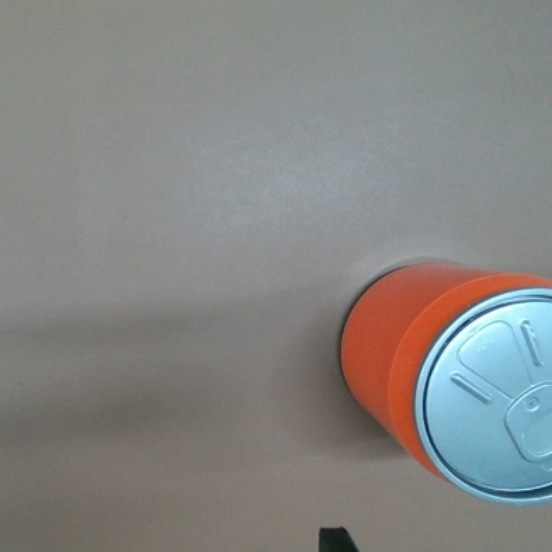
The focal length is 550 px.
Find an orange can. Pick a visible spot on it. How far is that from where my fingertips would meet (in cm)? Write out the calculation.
Where the fingertips would meet: pixel (160, 537), depth ~ 16.4 cm
Orange can: pixel (499, 375), depth ~ 39.4 cm
Forward = object depth - fingertip depth = 39.4 - 16.4 = 23.0 cm
Right of the fingertips ~ 23.2 cm
Down from the fingertips ~ -3.3 cm
Distance = sqrt(forward**2 + right**2 + down**2) = sqrt(23.0**2 + 23.2**2 + (-3.3)**2) = 32.8 cm
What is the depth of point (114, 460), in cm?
63.2
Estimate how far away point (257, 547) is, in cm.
64.7
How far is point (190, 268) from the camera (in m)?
0.590
